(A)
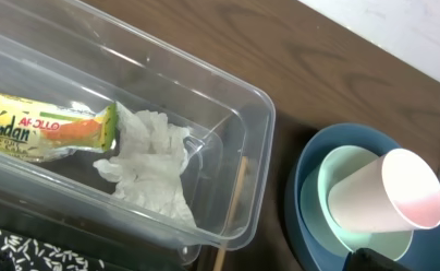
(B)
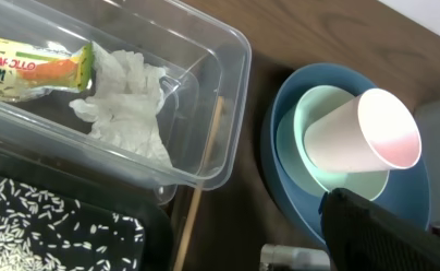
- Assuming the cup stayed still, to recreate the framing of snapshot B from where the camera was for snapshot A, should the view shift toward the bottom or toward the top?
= toward the bottom
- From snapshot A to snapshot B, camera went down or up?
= down
